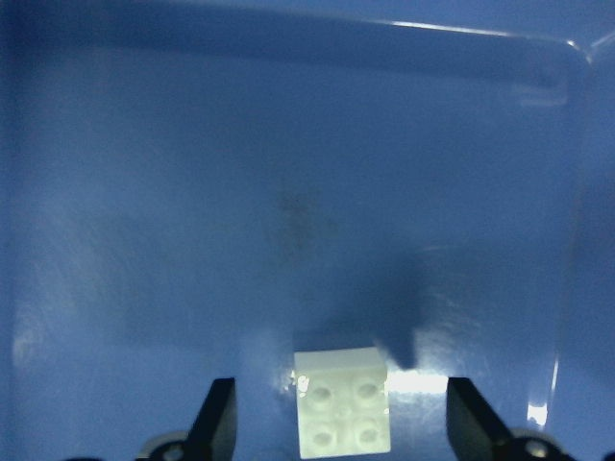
Estimate how far from the lens the block is. [inches] Round it. Digits only.
Answer: 6
